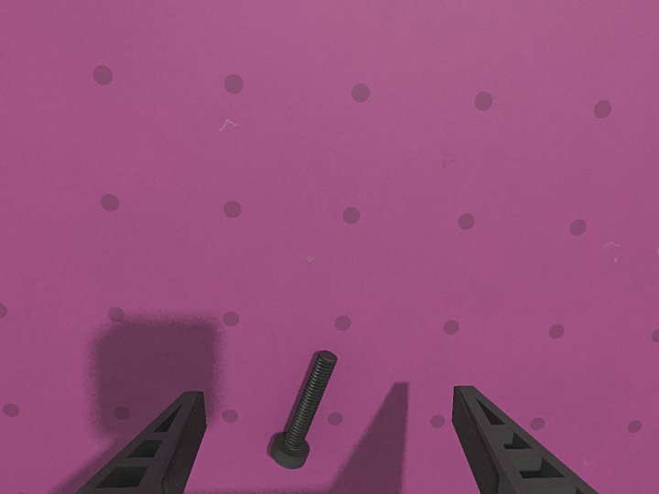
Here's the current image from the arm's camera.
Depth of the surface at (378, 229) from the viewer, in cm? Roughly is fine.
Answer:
About 19 cm
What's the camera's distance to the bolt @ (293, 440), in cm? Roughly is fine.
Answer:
About 20 cm
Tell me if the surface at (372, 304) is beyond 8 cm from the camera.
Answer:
Yes
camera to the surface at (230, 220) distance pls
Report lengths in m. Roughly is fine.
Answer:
About 0.19 m
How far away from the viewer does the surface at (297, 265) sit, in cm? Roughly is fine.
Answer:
About 19 cm
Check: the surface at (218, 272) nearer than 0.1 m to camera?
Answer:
No
